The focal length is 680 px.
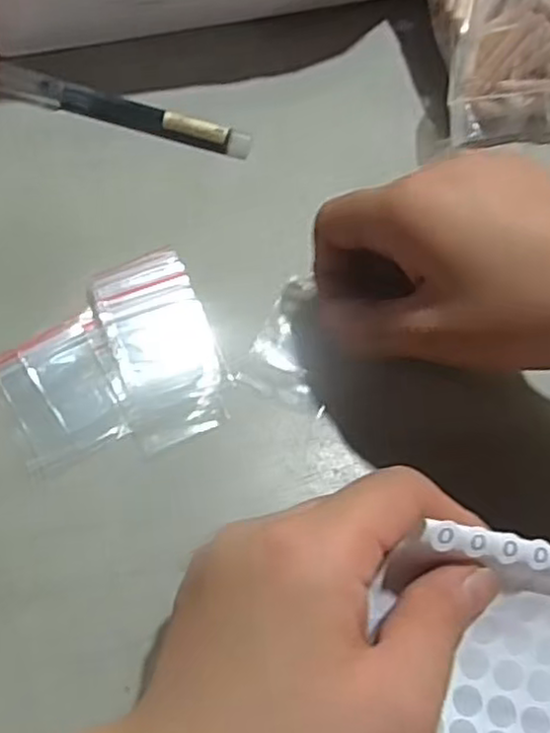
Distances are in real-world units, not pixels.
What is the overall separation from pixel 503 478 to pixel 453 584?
0.420ft

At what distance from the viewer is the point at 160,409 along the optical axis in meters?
0.28

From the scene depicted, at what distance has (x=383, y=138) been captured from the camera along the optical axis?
1.219 ft

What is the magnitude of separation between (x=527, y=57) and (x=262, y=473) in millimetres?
239

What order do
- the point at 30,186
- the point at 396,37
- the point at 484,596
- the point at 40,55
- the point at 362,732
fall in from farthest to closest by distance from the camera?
the point at 396,37
the point at 40,55
the point at 30,186
the point at 484,596
the point at 362,732

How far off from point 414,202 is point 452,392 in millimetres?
102

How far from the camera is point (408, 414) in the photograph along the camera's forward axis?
320 millimetres

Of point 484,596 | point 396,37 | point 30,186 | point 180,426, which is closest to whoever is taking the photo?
point 484,596

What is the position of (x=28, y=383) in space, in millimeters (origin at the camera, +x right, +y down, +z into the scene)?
(-106, 7, 277)

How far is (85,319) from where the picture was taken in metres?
0.29

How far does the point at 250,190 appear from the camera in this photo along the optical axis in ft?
1.15

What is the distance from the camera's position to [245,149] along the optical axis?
35.3 centimetres

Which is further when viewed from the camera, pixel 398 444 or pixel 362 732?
pixel 398 444

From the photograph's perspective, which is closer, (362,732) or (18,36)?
(362,732)

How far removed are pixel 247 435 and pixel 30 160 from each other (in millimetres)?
180

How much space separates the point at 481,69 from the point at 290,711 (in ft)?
1.03

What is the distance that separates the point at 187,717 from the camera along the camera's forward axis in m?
0.17

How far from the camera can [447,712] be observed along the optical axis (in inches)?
9.02

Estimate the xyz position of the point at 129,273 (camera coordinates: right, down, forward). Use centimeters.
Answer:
(-6.7, -4.1, 30.2)

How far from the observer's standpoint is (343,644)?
174 mm

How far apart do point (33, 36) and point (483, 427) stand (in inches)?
11.73

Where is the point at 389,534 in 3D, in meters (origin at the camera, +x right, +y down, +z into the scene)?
(0.031, 0.048, 0.197)

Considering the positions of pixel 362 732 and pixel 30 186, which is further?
pixel 30 186
